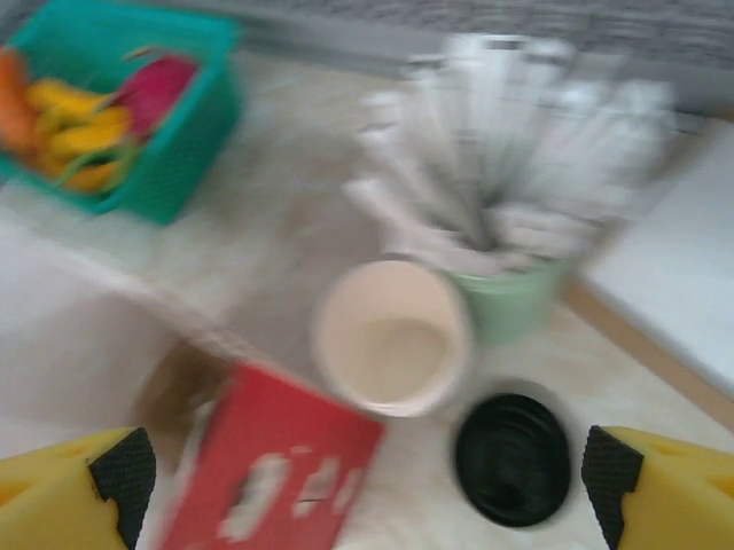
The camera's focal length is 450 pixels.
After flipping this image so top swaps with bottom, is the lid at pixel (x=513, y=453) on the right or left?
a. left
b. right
b
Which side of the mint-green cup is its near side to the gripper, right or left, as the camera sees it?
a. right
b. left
b
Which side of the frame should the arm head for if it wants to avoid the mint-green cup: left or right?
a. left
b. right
a
